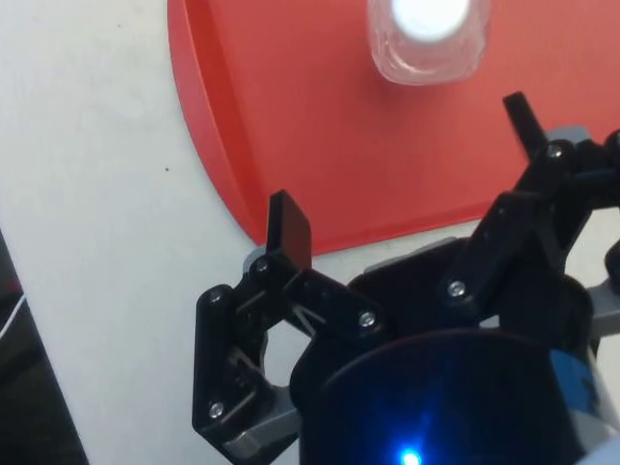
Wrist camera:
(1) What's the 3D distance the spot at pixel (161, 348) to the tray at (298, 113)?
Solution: 0.240 m
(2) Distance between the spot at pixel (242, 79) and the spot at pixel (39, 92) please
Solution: 0.170 m
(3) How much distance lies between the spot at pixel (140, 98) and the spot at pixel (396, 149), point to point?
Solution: 0.209 m
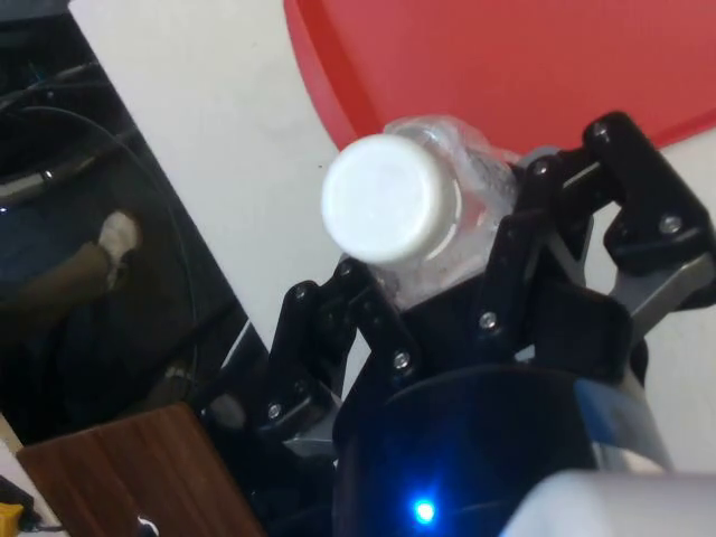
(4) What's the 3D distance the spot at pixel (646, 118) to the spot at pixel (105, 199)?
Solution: 1.565 m
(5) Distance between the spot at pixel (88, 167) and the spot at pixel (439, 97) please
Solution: 1.351 m
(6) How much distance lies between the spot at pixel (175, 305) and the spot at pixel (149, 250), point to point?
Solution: 0.165 m
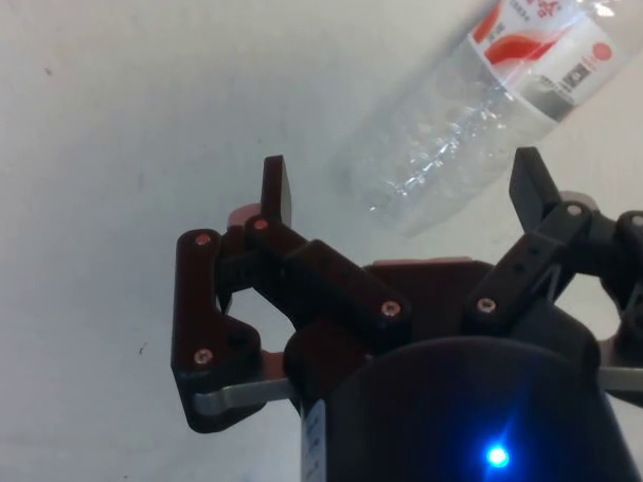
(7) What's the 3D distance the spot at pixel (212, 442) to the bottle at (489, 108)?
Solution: 0.441 m
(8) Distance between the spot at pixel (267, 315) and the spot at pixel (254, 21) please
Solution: 0.238 m
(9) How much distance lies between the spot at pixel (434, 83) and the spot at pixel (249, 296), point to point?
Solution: 0.221 m
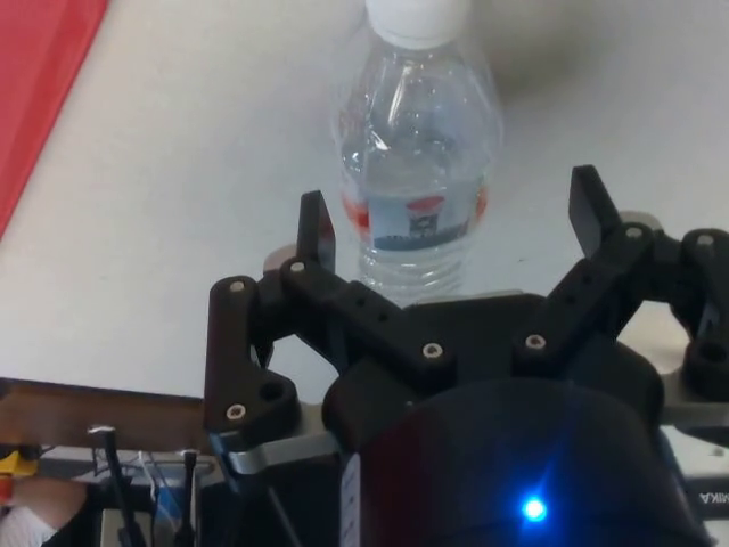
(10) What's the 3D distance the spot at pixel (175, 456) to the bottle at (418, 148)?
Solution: 1.275 m
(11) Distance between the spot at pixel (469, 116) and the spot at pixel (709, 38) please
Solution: 0.114 m
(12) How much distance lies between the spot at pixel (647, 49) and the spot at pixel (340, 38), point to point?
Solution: 0.122 m
